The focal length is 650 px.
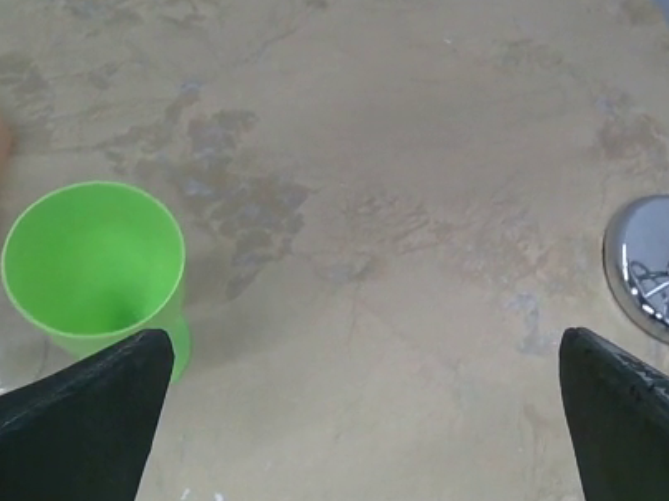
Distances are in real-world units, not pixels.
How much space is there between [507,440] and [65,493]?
0.43m

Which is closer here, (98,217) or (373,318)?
(98,217)

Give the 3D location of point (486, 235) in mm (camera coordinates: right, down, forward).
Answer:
(133, -13, 555)

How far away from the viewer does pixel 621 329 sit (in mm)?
538

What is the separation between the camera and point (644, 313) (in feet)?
1.75

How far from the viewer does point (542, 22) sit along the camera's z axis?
673 mm

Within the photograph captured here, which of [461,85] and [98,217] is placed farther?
[461,85]

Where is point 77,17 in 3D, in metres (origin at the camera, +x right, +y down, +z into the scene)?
(-0.224, -0.204, 0.580)

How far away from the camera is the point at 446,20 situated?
0.65 m

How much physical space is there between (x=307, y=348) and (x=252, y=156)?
17.1 centimetres

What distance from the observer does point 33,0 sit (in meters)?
0.58

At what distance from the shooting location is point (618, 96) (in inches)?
25.49

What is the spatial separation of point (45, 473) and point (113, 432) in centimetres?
2.3

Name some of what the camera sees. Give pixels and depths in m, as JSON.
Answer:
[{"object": "green cup", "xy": [95, 270], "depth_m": 0.388}]

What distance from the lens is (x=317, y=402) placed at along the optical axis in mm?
477

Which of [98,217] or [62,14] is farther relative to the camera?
[62,14]

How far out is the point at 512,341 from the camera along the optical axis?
1.703 ft

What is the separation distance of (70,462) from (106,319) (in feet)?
1.09
